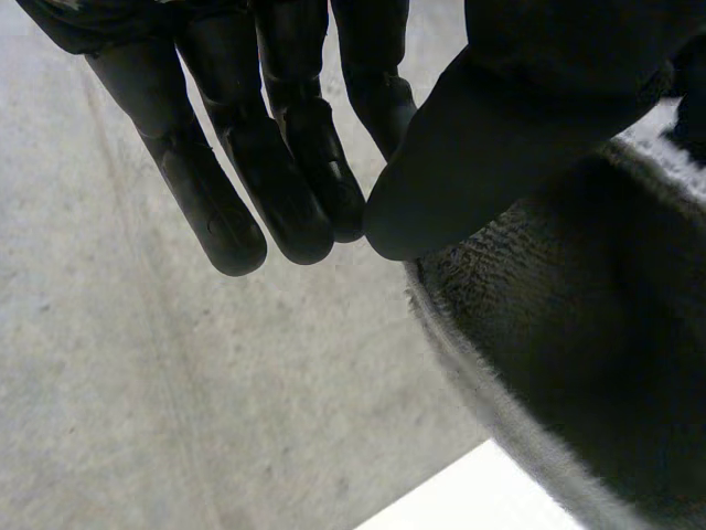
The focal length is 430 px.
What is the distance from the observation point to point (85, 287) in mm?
626

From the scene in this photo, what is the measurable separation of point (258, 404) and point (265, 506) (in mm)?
154

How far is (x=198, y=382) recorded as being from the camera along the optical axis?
67.0cm

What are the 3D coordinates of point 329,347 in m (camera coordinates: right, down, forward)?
(-0.046, 0.145, 0.798)

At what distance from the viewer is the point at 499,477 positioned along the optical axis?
72.8 cm

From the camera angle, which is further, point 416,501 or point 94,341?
point 416,501

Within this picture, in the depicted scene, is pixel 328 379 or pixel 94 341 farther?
pixel 328 379

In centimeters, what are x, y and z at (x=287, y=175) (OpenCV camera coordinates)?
(-1.9, -2.6, 12.2)

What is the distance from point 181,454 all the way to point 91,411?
5.47 inches

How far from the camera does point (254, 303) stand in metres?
0.748

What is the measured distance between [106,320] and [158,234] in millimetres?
155

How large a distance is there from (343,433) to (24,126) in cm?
70.4

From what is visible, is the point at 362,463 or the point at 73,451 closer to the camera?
the point at 73,451

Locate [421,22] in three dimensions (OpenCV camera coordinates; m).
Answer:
(0.184, -0.668, 1.168)

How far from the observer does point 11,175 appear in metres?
0.616

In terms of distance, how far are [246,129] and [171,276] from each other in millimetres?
627

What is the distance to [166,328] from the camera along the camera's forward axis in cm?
66.6

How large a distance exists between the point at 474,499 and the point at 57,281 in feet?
2.329

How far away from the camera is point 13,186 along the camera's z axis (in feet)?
2.014

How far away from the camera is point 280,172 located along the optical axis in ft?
0.400

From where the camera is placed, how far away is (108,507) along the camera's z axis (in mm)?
572
